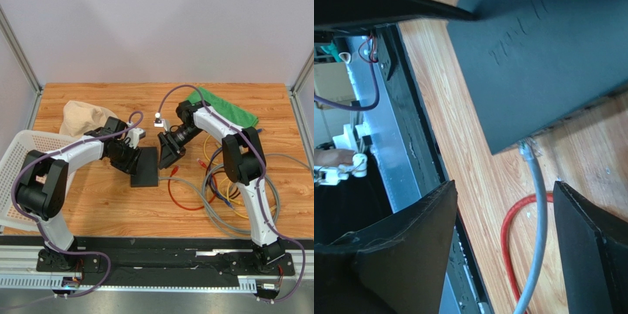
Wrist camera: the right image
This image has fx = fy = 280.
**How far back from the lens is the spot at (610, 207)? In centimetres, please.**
14.5 cm.

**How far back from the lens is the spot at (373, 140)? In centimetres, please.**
86.2 cm.

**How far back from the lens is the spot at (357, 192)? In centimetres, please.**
98.0 cm.

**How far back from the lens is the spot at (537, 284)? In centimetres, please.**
23.9 cm.

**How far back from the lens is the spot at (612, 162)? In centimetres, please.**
13.7 cm.

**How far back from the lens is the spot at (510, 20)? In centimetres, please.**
14.0 cm.

